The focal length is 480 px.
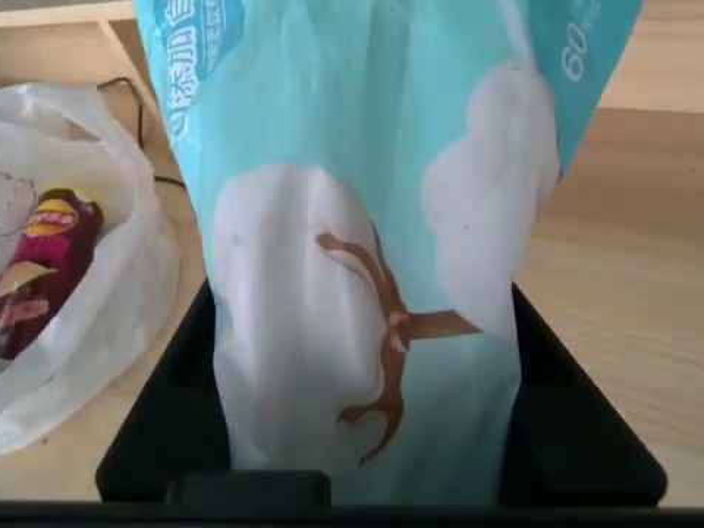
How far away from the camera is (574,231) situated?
38.1 cm

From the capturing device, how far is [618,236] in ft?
1.220

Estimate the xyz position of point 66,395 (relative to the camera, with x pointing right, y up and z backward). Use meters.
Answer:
(-0.215, -0.099, -0.346)

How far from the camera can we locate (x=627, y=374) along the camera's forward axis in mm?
303

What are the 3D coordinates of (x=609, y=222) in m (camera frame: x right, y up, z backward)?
(0.197, 0.032, -0.382)

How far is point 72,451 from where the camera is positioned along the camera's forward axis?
324 millimetres

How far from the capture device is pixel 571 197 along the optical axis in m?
0.404

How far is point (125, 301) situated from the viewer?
381 millimetres

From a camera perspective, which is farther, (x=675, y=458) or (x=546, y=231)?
(x=546, y=231)

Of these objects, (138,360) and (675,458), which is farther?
(138,360)

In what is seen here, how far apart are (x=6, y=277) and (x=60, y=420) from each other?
0.154 m

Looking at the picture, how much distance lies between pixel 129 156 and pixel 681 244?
1.519 ft

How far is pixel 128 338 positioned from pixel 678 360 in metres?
0.387

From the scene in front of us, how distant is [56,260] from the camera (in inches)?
16.76

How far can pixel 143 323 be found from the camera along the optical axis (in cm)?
38.9

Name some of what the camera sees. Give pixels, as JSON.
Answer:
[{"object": "pack", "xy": [363, 251]}]

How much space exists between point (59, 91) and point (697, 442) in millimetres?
537
